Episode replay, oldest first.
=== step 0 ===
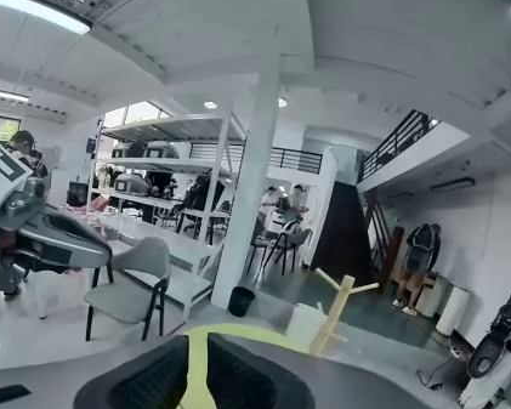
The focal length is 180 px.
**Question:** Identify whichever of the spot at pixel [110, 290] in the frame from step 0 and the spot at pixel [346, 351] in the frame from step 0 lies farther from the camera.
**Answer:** The spot at pixel [346, 351] in the frame from step 0

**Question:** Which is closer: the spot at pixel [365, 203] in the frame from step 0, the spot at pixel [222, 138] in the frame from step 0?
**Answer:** The spot at pixel [222, 138] in the frame from step 0

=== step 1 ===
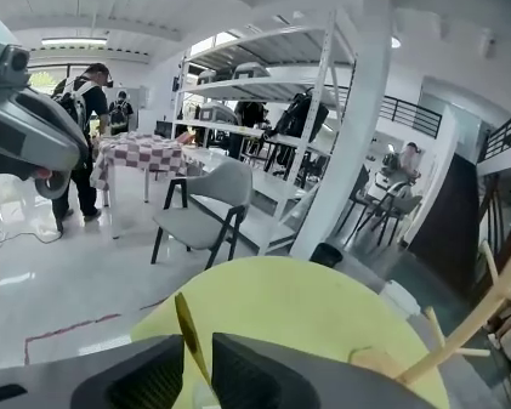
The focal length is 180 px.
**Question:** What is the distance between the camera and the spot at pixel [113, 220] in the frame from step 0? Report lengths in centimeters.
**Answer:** 198 centimeters

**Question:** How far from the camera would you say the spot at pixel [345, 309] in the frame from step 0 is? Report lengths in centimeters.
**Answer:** 203 centimeters

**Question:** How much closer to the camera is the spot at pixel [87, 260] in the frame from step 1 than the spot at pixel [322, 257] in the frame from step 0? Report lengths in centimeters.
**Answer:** 272 centimeters

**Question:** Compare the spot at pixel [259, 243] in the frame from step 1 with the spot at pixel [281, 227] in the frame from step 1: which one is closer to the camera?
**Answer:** The spot at pixel [259, 243] in the frame from step 1

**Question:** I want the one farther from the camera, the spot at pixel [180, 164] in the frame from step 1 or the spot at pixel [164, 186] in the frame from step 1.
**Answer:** The spot at pixel [164, 186] in the frame from step 1

